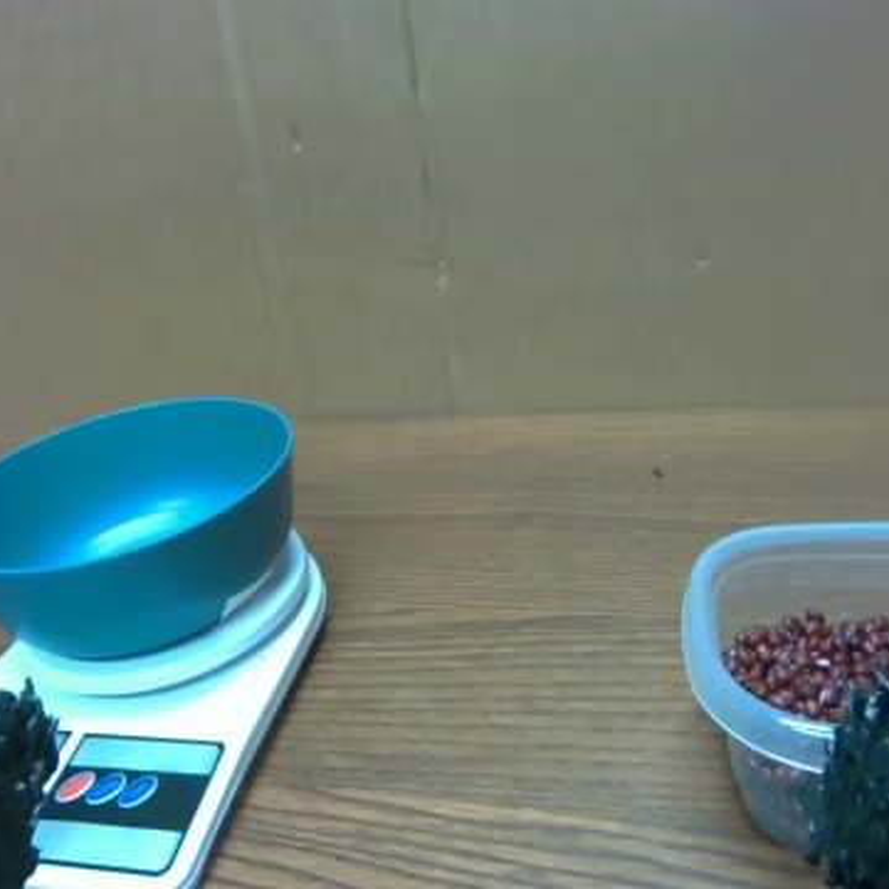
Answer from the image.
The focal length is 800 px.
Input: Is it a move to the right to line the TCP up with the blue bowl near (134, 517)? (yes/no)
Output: no
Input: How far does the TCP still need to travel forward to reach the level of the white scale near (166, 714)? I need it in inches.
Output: approx. 7.5 in
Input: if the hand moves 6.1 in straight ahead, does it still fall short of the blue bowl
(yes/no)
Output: yes
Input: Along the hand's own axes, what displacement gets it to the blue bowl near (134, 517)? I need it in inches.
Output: left by 7.1 in, down by 6.2 in and forward by 12.6 in
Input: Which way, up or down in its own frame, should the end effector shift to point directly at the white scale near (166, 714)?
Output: down
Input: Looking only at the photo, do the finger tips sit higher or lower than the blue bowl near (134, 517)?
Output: lower
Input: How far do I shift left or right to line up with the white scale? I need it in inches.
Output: left by 4.8 in
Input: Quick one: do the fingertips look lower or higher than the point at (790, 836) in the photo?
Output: higher
